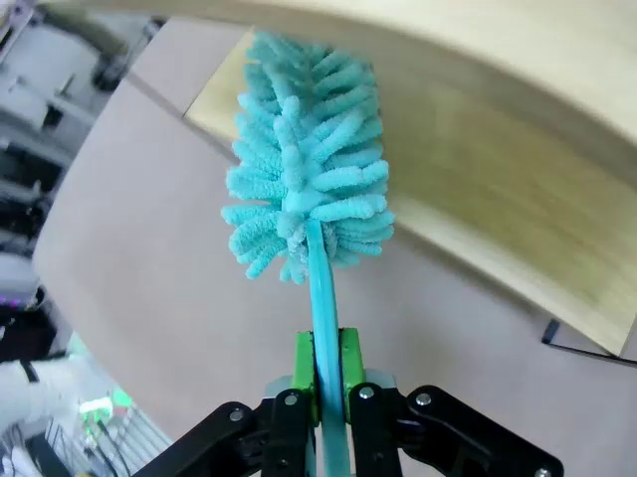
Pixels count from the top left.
distance camera the point at x=331, y=204
1) 3.6 inches
2) 5.5 inches
2
Does the point at x=307, y=147 sit beyond the 14 inches mark from the camera?
1) Yes
2) No
2
Let me know the depth of the point at x=405, y=303.
1) 24.0 inches
2) 14.5 inches
3) 65.7 inches
4) 39.7 inches
2
distance camera the point at x=203, y=377
1) 4.9 inches
2) 15.9 inches
3) 8.9 inches
2
